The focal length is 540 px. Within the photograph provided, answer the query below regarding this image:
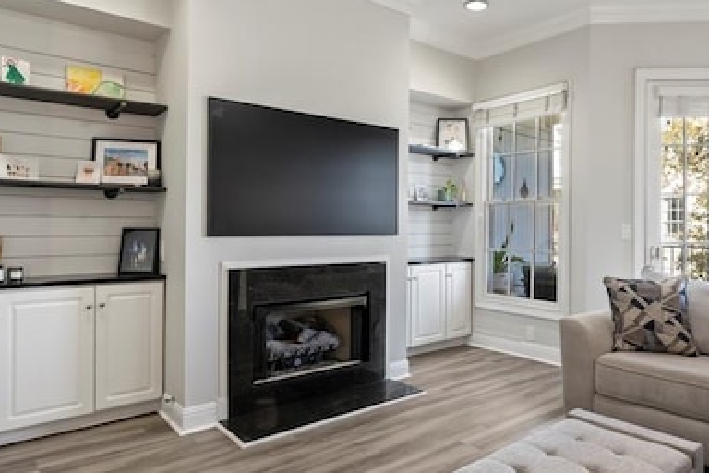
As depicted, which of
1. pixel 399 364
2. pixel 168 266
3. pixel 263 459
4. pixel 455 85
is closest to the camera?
pixel 263 459

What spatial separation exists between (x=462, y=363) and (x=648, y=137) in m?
2.35

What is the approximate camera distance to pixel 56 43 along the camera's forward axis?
3.35m

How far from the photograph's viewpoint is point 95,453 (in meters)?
2.87

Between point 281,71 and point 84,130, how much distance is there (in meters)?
1.22

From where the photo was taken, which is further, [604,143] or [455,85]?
[455,85]

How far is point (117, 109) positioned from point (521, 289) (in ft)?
11.3

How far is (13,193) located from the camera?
3241 mm

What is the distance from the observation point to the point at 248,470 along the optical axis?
8.61 feet

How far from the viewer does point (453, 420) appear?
3.15 meters

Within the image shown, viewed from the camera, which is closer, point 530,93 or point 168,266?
point 168,266

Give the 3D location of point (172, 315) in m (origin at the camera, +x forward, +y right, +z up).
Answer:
(3.29, -1.04, -0.46)

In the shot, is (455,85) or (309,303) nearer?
(309,303)

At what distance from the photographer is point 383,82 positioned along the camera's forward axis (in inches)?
154

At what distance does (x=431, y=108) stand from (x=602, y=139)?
1742 mm

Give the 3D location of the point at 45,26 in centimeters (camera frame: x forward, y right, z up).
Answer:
(332, -175, 120)

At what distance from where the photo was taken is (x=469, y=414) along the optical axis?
10.6 ft

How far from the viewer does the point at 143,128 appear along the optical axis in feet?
11.8

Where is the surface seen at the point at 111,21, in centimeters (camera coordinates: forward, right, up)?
(332, -139, 125)

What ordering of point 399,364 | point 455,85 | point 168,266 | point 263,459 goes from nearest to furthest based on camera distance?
point 263,459 < point 168,266 < point 399,364 < point 455,85

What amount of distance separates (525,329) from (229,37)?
3.28 m

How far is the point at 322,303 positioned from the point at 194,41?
1.74 m

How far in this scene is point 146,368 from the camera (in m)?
3.32
